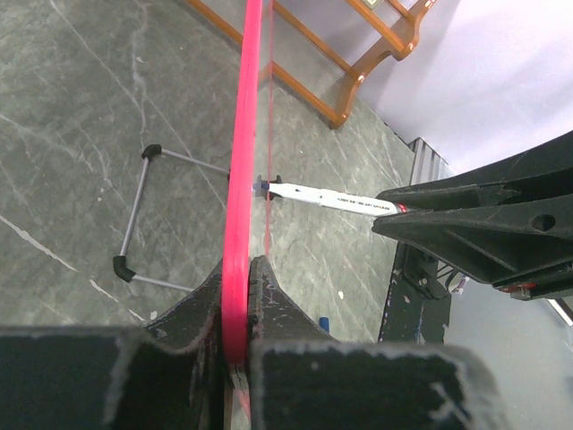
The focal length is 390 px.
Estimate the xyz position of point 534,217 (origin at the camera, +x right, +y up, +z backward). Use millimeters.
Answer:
(116, -1, -188)

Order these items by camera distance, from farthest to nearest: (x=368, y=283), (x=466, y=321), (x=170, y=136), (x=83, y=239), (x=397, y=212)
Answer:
(x=466, y=321)
(x=368, y=283)
(x=170, y=136)
(x=83, y=239)
(x=397, y=212)

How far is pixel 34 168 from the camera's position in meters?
0.33

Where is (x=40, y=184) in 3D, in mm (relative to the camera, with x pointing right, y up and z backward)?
(-218, 27, -327)

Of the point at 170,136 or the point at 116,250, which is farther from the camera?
the point at 170,136

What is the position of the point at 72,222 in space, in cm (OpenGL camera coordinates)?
(-19.0, -0.7, -33.0)

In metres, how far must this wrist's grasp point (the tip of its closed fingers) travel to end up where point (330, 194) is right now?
0.08

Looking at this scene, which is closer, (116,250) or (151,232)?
(116,250)

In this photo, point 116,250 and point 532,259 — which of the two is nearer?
point 532,259

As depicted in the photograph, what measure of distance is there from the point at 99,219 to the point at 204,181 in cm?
12.9

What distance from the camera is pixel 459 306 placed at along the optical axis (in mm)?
648

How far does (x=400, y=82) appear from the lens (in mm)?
787

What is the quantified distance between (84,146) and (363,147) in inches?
18.43

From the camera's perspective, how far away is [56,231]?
31.8 cm

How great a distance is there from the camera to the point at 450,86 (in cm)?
76.3

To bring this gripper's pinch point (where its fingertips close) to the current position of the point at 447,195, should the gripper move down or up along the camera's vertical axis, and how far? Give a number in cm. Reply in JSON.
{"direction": "up", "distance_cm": 2.9}

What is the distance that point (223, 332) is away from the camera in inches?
3.07

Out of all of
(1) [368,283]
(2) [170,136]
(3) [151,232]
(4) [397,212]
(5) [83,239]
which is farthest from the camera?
(1) [368,283]

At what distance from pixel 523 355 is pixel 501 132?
424 millimetres

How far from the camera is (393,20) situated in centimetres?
64.1

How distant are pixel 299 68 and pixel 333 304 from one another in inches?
16.05

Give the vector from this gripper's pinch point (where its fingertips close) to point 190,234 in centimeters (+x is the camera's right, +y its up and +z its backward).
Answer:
(-8.5, -0.2, -25.0)

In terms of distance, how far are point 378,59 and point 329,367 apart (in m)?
0.69

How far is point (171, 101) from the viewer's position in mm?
463

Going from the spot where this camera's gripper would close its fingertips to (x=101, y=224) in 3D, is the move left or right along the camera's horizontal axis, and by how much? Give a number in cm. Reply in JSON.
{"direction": "left", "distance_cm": 15.5}

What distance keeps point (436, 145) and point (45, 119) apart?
0.75 m

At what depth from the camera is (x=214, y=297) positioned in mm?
99
